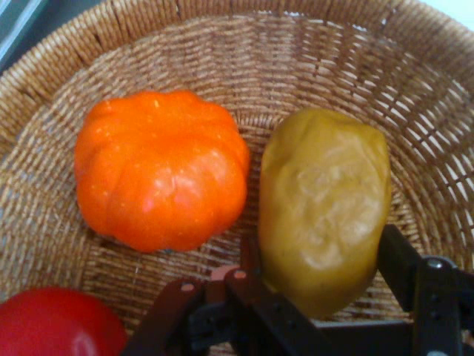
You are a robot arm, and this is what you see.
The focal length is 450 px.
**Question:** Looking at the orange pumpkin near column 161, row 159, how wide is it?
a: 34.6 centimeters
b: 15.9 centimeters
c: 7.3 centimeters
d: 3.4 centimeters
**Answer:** c

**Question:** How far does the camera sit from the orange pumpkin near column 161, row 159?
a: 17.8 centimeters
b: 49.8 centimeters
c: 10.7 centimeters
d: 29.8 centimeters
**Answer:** a

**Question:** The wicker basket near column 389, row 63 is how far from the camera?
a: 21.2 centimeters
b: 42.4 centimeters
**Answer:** a

